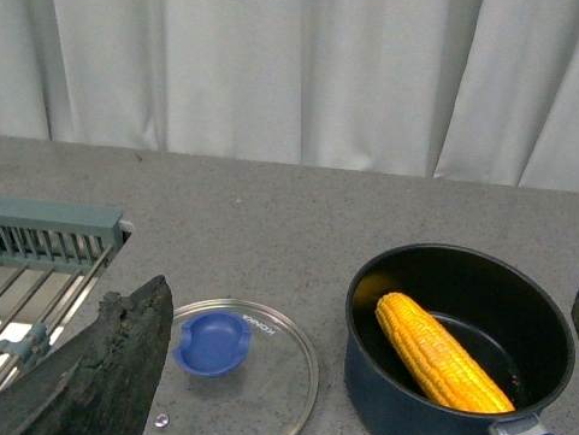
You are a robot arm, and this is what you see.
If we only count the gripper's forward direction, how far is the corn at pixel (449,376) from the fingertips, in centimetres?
15.7

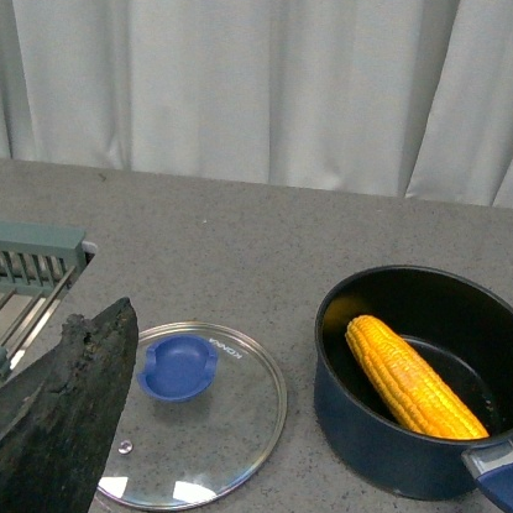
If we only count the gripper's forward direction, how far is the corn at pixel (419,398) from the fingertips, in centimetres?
15.9

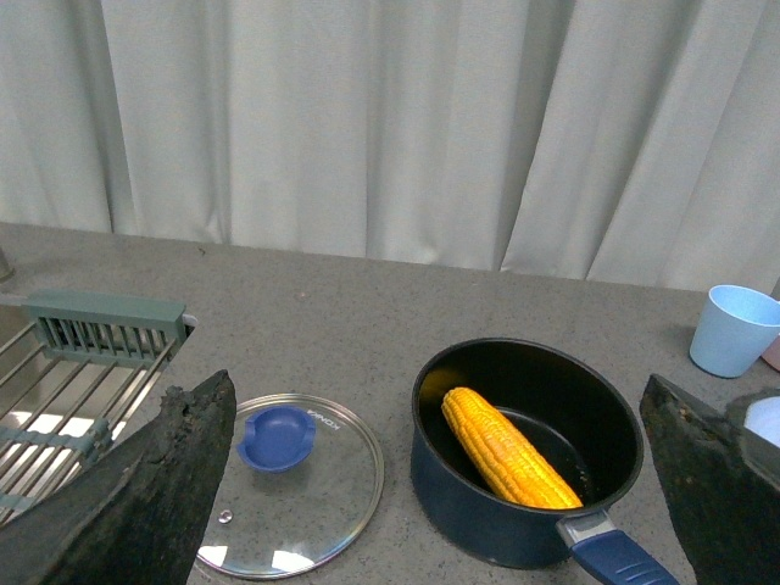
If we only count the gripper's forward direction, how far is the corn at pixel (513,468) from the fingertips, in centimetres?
16.1

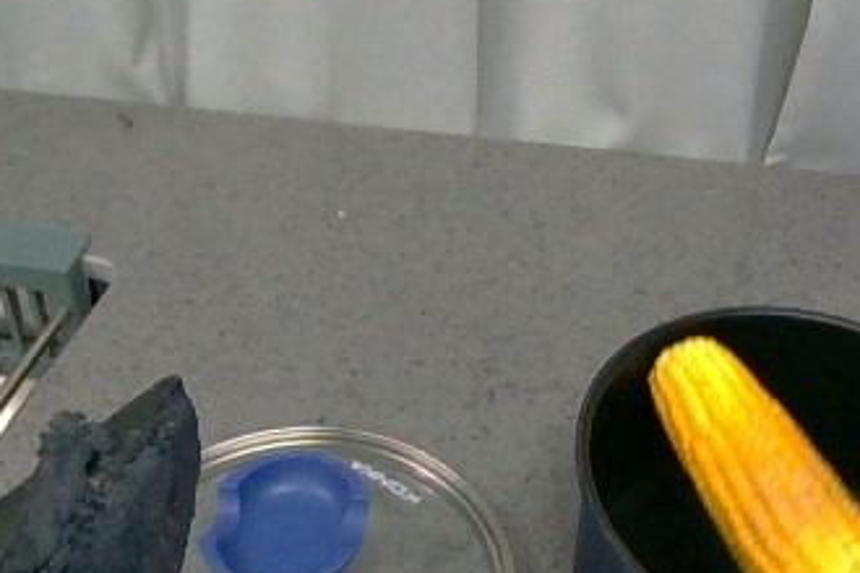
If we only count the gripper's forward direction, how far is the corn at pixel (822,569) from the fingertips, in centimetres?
16.3

